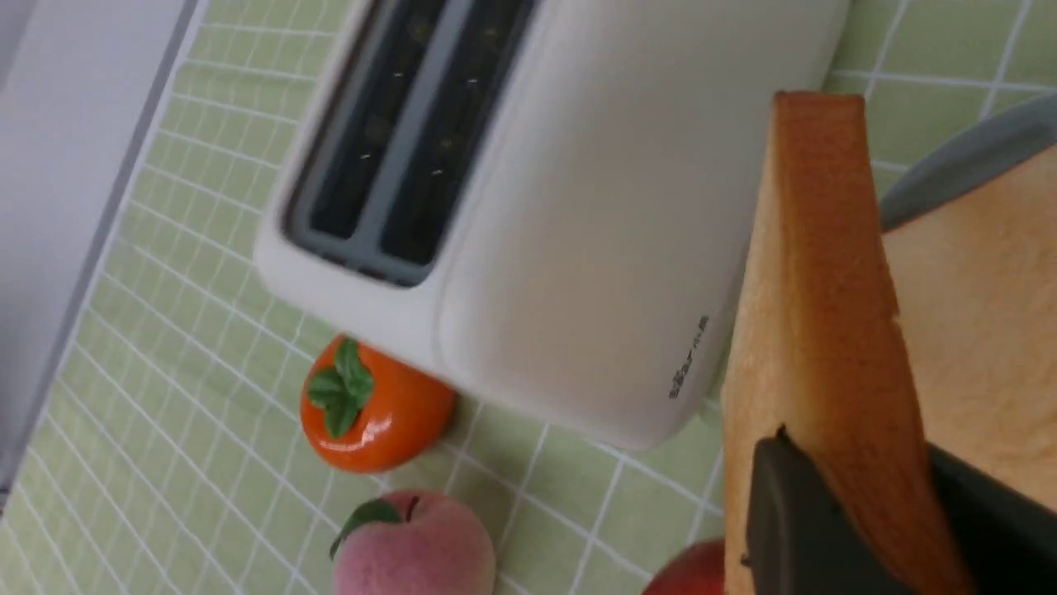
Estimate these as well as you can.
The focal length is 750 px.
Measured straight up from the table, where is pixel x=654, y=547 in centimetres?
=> It's 0.0 centimeters up.
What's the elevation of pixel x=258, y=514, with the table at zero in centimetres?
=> It's 0.0 centimeters up.
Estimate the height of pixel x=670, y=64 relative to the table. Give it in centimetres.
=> Its height is 11.5 centimeters.
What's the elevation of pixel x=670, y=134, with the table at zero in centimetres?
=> Its height is 10.2 centimeters.
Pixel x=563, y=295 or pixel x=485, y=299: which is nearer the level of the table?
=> It's pixel x=563, y=295.
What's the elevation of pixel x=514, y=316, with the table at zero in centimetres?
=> Its height is 14.3 centimeters.
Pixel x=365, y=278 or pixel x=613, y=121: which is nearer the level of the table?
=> It's pixel x=613, y=121.
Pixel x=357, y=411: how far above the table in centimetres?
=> It's 5.6 centimeters up.
